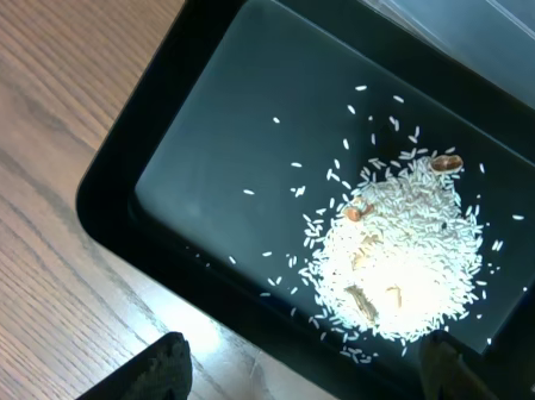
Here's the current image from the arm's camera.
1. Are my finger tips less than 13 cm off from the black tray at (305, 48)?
No.
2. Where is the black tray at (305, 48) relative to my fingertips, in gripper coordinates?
0.2 cm right, 6.0 cm up and 19.1 cm forward.
